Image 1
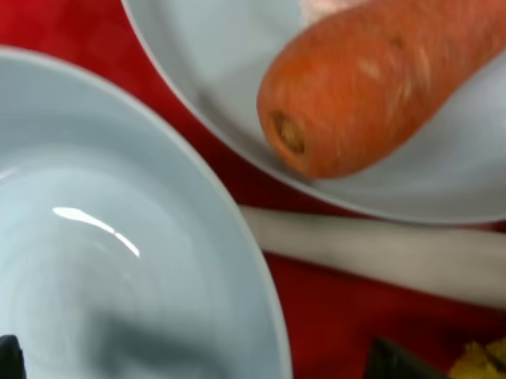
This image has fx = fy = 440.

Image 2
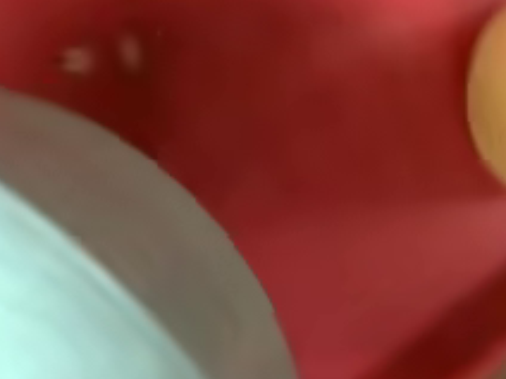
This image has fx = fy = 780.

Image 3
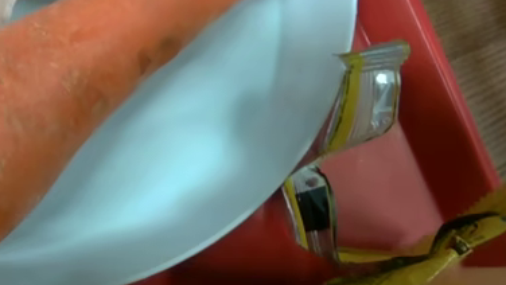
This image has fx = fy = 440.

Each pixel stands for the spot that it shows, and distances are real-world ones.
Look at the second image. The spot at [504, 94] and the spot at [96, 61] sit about 4 in from each other.
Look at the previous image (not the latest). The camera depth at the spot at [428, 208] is 8 in.
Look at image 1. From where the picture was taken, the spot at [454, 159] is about 6 in away.
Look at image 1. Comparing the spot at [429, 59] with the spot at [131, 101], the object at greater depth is the spot at [429, 59].
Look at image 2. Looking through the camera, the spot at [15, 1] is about 7 in away.
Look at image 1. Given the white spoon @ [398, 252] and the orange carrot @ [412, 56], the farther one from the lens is the white spoon.
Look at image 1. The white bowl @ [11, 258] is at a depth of 5 in.
